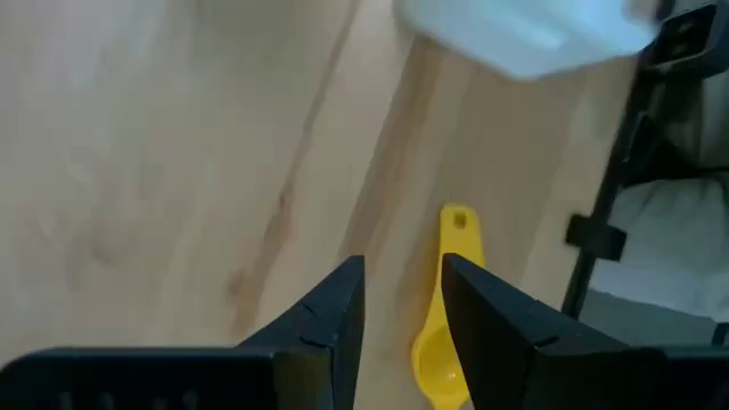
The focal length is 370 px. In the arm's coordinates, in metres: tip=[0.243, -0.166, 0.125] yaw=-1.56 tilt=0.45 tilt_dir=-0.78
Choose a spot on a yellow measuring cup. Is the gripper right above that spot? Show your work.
Yellow measuring cup: pixel (436, 366)
Going straight down, the gripper lands at: (315, 230)
Offset right in the picture ≈ 0.080 m
Offset up in the picture ≈ -0.095 m
Picture right, in the arm's axes = (cos(yaw), sin(yaw)) = (cos(-1.56), sin(-1.56)) = (0.011, -1.000)
Picture up, in the arm's axes = (-sin(yaw), cos(yaw)) = (1.000, 0.011)
Move = offset right × picture right + offset up × picture up = 0.080 × (0.011, -1.000) + (-0.095) × (1.000, 0.011) = (-0.094, -0.081) m
Target = tip + move = (0.243, -0.166) + (-0.094, -0.081) = (0.149, -0.247) m
Distance to move = √((-0.094)² + (-0.081)²) = 0.124 m
Lined up (within 0.02 m)? 0.124 ≥ 0.02, so no
